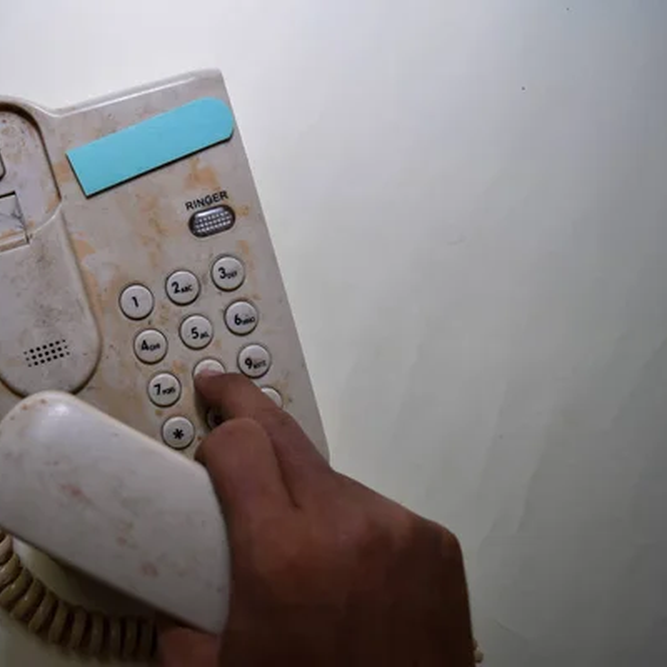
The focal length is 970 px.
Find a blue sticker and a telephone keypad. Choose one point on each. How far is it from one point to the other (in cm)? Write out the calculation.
Blue sticker: pixel (150, 144), depth ~ 37.1 cm
Telephone keypad: pixel (195, 341), depth ~ 37.3 cm
Offset across the image ~ 7.8 cm
Depth offset = 37.3 - 37.1 = 0.2 cm
Straight-line distance = sqrt(offset across the image**2 + depth offset**2) = sqrt(7.8**2 + 0.2**2) = 7.8 cm
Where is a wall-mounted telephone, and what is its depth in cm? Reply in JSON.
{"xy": [107, 337], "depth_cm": 37.0}
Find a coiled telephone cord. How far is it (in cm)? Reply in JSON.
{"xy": [47, 606], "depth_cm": 37.4}
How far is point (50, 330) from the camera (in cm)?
36.4
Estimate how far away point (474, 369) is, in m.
0.416
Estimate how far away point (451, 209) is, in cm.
41.6
